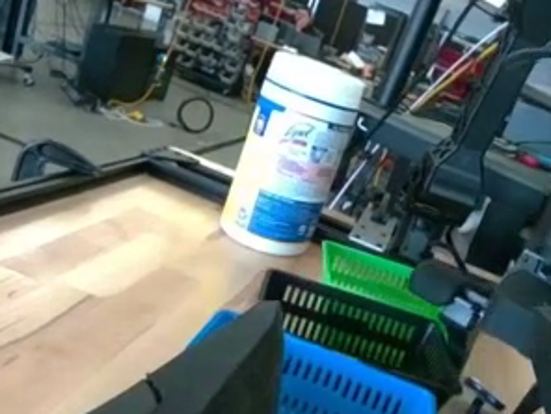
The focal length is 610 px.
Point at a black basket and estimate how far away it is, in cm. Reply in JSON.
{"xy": [343, 321], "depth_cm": 51.1}
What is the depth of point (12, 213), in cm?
56.1
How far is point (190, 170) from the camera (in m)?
0.82
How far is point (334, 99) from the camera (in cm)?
66.2
